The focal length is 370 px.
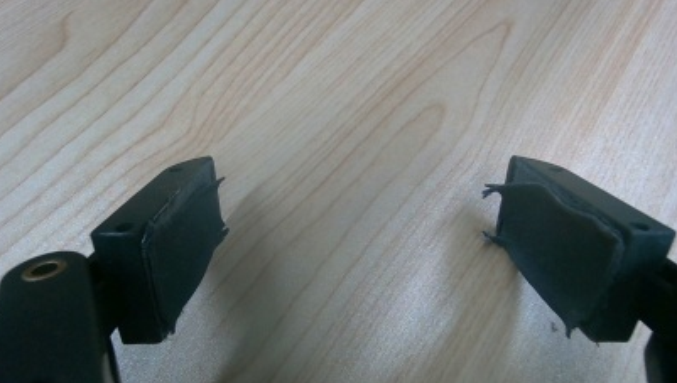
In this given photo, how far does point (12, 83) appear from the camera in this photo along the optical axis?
0.122 meters

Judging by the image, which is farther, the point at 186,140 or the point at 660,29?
the point at 660,29

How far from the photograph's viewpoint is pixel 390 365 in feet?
0.294

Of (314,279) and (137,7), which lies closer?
(314,279)

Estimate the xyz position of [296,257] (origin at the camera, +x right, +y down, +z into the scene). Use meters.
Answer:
(-0.011, 0.018, 0.100)

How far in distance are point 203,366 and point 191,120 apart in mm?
73

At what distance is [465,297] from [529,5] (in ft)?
0.379

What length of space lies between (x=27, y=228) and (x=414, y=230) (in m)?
0.109

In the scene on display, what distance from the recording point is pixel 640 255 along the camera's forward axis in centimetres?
6.2

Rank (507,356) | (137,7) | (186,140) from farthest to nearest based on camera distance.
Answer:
(137,7) > (186,140) > (507,356)

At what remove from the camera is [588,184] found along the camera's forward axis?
3.03 inches

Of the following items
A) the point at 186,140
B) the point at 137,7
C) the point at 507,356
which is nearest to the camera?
the point at 507,356

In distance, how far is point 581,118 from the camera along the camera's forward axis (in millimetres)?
120

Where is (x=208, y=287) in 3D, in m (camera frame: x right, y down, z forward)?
(-0.034, 0.025, 0.096)

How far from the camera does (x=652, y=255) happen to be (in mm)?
62

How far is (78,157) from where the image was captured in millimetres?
111

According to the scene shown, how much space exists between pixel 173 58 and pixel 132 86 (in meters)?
0.017

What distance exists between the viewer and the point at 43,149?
112 mm

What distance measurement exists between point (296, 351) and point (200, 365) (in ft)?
0.078

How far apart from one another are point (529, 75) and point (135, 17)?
5.65 inches

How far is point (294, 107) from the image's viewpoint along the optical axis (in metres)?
0.119

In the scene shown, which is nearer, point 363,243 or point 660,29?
point 363,243

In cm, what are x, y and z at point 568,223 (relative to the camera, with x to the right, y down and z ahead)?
(4.5, 0.6, 7.2)
